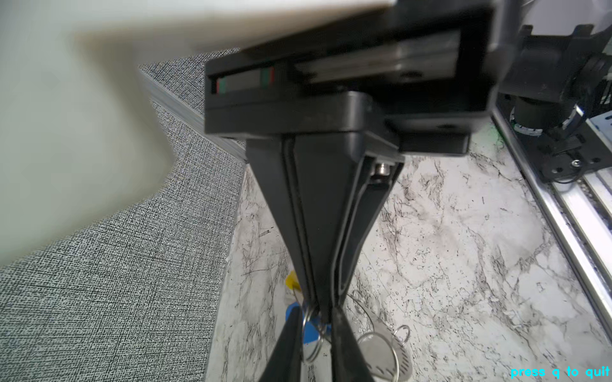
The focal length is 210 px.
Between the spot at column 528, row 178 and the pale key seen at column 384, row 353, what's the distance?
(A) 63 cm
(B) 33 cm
B
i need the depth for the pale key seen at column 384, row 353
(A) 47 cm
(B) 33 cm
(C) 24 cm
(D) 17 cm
B
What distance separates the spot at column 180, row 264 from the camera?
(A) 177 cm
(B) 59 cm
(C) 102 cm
B
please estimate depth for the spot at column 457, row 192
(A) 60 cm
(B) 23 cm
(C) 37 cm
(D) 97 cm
C
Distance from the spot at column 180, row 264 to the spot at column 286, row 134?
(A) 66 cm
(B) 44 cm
A
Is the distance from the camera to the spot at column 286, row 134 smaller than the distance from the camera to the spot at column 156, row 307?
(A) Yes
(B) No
A
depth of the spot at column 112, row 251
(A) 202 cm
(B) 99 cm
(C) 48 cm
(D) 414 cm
C
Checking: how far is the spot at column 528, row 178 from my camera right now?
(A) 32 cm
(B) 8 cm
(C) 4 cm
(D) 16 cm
A
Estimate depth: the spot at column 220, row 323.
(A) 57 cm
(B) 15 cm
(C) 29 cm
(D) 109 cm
A
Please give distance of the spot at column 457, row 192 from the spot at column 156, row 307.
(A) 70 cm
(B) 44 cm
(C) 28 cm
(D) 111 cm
A
